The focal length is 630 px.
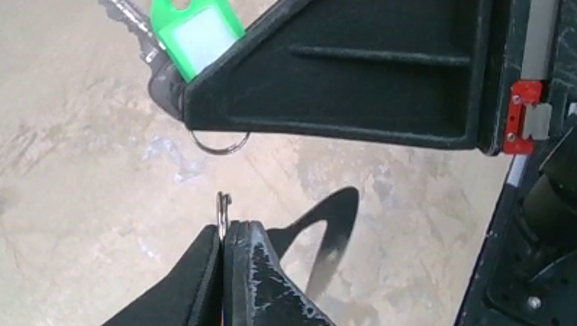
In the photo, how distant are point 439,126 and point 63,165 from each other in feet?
1.359

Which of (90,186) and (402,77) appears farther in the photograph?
(90,186)

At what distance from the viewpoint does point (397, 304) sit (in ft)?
1.630

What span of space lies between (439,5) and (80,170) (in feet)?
1.361

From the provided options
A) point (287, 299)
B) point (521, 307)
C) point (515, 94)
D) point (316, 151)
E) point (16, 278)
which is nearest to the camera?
point (287, 299)

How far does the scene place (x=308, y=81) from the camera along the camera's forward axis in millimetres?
177

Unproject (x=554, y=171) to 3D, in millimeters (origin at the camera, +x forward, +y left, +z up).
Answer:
(471, -197, -6)

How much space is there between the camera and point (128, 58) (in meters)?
0.605

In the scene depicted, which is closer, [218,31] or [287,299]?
[287,299]

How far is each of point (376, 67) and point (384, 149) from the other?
417 mm

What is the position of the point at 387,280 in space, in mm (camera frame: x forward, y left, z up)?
(508, -79, -93)

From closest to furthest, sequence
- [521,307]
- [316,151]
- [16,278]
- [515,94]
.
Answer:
[515,94] < [16,278] < [521,307] < [316,151]

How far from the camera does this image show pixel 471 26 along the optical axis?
164 millimetres

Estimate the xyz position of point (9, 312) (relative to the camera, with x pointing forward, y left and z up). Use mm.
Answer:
(443, 199, -106)

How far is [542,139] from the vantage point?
164mm

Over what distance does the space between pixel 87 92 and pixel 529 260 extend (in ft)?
1.356

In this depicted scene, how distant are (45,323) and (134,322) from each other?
1.302ft

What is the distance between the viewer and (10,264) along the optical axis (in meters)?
0.463

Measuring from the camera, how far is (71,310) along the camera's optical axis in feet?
1.478

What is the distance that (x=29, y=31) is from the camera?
0.606 meters

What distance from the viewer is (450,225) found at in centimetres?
55.0

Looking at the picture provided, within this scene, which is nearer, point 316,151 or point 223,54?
point 223,54

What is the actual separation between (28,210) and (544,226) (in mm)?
415
